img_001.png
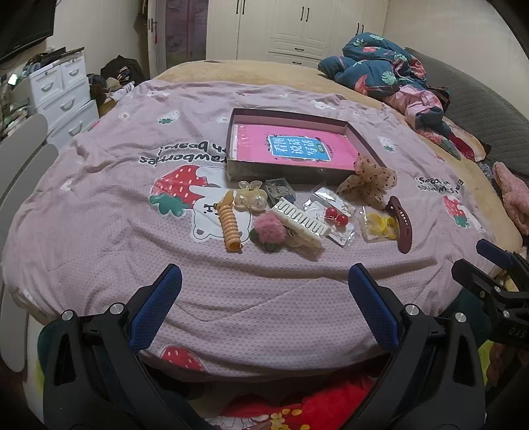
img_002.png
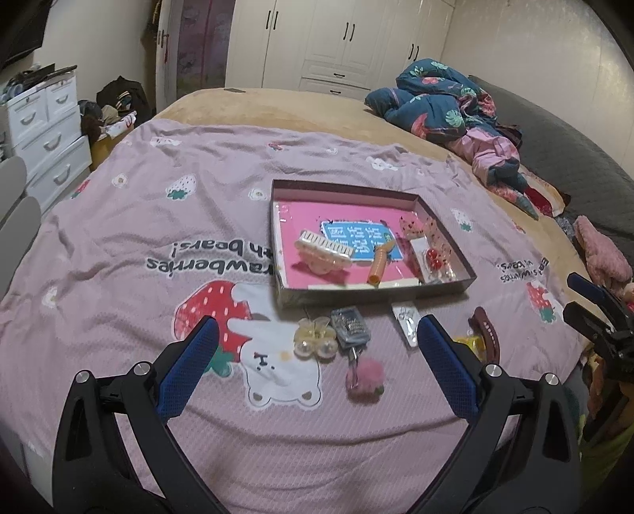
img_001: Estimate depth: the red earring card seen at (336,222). 26.5 cm
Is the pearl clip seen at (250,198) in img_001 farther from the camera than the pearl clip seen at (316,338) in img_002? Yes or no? yes
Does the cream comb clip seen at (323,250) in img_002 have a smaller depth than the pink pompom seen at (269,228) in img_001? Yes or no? no
